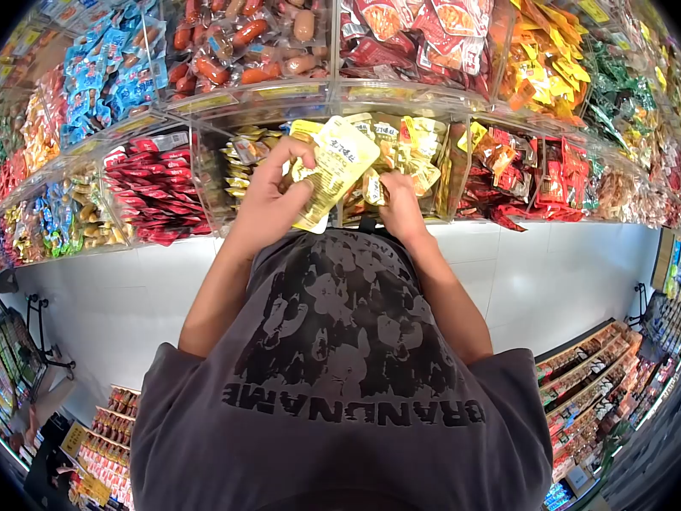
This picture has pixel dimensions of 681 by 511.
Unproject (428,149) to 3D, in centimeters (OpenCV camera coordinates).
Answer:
(18.0, -21.7, 47.9)

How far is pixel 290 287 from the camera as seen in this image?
29.3 cm

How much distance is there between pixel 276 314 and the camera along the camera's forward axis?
0.880 ft

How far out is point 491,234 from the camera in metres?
1.604

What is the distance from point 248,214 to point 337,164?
109mm

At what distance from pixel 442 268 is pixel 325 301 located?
0.216 metres

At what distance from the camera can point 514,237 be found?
5.269ft

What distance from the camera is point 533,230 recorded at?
5.365ft

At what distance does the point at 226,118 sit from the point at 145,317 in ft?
5.934

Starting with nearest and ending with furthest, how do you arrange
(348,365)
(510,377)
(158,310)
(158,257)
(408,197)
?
(348,365) < (510,377) < (408,197) < (158,257) < (158,310)

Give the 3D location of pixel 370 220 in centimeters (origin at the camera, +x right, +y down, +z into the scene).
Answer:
(5.6, -6.5, 48.5)

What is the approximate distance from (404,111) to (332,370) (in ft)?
1.524

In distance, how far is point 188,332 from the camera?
298 mm

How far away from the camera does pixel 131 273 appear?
1374 millimetres

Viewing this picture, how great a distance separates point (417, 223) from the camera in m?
0.430

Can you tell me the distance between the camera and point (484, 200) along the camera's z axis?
1.740 ft

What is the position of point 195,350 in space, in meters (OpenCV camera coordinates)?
(-0.197, 0.129, 0.299)

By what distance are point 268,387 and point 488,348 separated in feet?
1.105

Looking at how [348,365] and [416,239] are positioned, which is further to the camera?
[416,239]

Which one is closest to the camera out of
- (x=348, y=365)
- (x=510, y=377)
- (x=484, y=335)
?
(x=348, y=365)

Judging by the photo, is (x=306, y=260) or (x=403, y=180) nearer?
(x=306, y=260)

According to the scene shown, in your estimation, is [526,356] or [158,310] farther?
[158,310]

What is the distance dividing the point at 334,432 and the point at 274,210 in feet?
0.682
